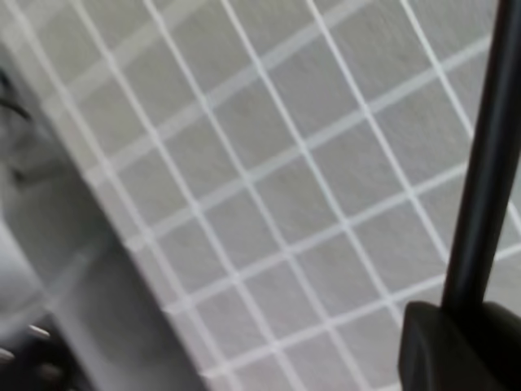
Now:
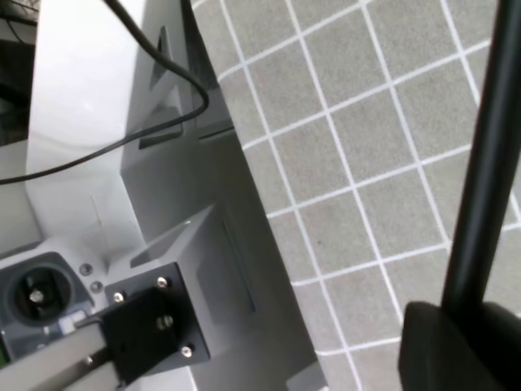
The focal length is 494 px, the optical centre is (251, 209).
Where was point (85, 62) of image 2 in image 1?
out of view
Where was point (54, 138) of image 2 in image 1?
out of view
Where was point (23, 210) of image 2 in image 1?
out of view
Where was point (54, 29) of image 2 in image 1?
out of view
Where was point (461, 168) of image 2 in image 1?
[267, 157]
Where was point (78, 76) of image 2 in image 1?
out of view
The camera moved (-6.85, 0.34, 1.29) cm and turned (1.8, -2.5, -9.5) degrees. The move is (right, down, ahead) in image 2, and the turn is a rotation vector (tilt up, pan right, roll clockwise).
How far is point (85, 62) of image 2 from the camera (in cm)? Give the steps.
Same point in image 1: out of view, so can't triangulate
Depth by eye ≈ 30.8 cm
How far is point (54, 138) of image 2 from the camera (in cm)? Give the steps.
Same point in image 1: out of view, so can't triangulate
Depth by eye ≈ 35.7 cm
